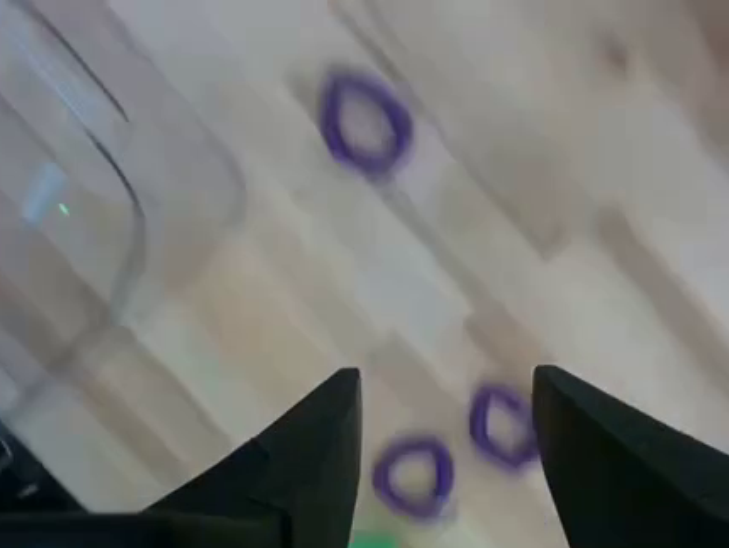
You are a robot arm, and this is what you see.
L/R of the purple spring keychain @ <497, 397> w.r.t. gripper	Right.
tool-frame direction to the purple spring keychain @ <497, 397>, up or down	Down.
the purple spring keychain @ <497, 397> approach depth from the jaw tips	17.3 centimetres.
